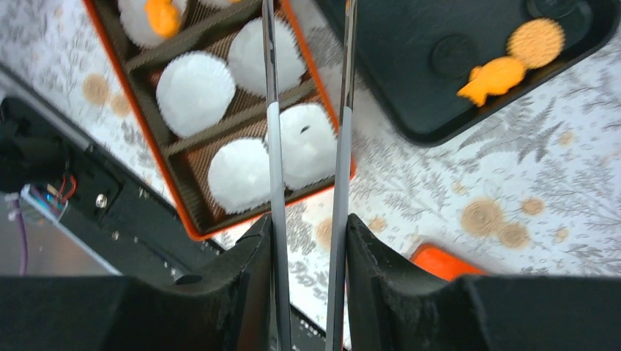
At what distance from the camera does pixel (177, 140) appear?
386mm.
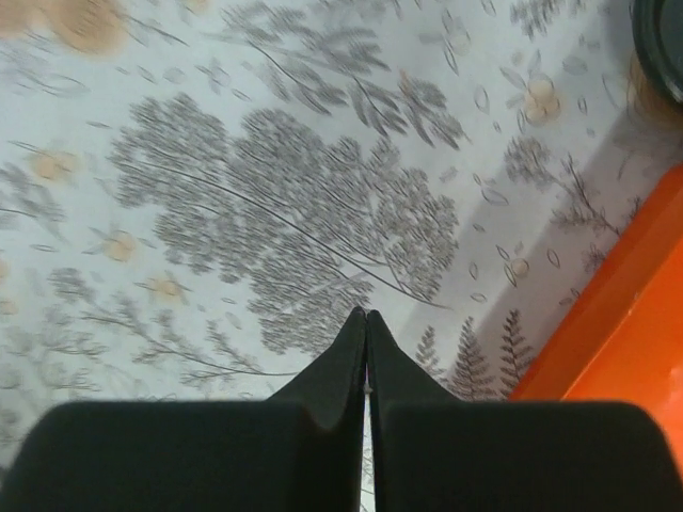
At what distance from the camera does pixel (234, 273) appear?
213mm.
